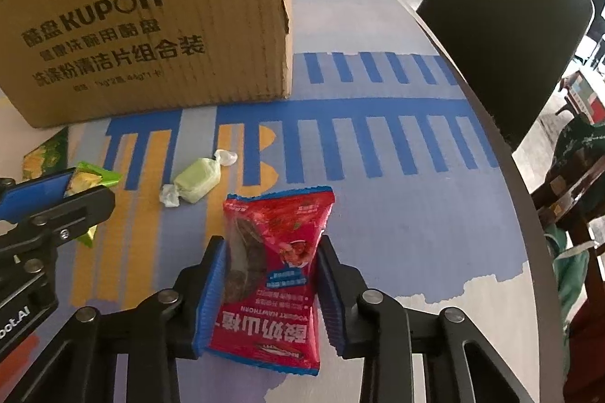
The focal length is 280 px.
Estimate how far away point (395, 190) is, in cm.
14.7
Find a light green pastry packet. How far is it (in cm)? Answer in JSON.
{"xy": [87, 175], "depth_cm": 12.5}
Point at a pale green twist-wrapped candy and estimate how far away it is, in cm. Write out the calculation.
Pixel: (202, 175)
Edge pixels: (164, 205), (233, 152)
Size in pixels = sqrt((233 - 164)^2 + (205 - 152)^2) = 87 px
True size ≈ 4.8 cm
Depth = focal length * true size / size in pixels = 280 * 4.8 / 87 = 15.4 cm
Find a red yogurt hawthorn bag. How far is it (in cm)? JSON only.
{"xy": [266, 326], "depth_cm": 9.9}
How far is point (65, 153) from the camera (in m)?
0.170
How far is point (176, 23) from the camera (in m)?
0.126
